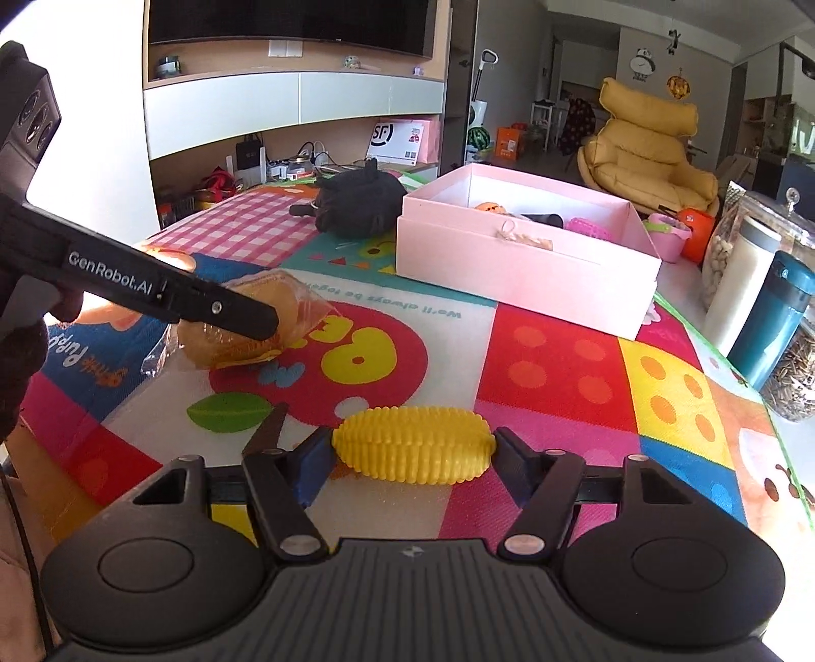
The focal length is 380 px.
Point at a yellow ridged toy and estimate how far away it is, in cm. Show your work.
Location: (412, 444)
Edges: (413, 406), (413, 484)
Apparent size = 484 - 406 = 78 px
True size ~ 2.6 cm
Distance = focal length * true size / apparent size = 380 * 2.6 / 78 = 12.7 cm
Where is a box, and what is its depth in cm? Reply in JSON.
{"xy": [524, 265], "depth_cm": 26.1}
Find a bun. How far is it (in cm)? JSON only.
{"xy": [294, 309], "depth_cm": 18.9}
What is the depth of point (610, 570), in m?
0.046
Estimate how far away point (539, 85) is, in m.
4.506
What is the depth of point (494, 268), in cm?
27.2
